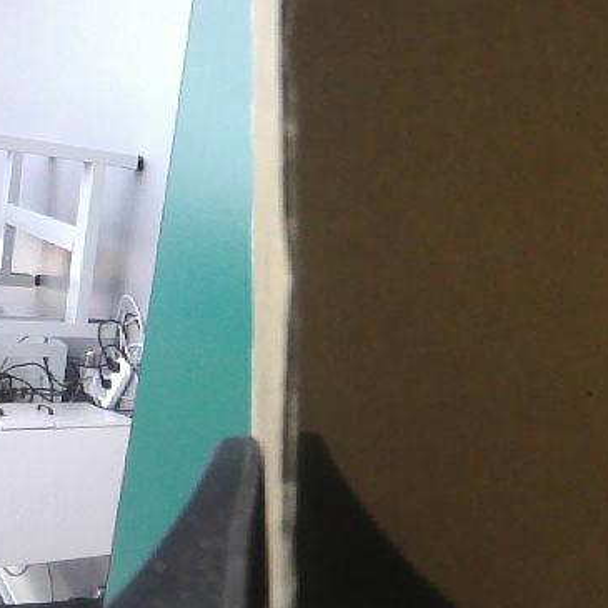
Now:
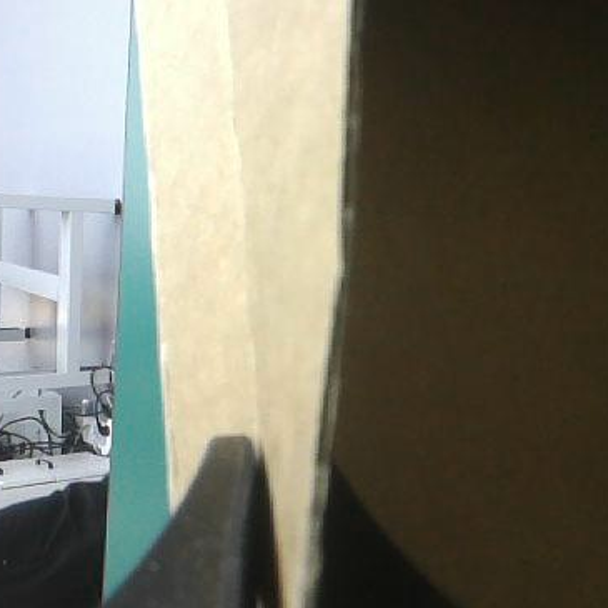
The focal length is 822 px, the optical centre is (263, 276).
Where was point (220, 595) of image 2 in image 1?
on the gripper
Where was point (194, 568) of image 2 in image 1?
on the gripper
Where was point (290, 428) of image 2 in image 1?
moved
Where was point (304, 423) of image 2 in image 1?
moved
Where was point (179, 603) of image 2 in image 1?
on the gripper
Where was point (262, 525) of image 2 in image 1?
on the gripper
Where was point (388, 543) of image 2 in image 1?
on the gripper
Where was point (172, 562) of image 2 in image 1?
on the gripper
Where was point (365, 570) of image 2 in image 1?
on the gripper
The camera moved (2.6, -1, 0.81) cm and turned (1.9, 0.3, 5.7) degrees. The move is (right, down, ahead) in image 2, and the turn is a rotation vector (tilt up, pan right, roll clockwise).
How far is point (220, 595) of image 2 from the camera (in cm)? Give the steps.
Match in image 1: it moves with the camera, so can't triangulate
Depth by eye ≈ 7.7 cm
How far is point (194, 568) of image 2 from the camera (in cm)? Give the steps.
Match in image 1: it moves with the camera, so can't triangulate
Depth by eye ≈ 8.1 cm
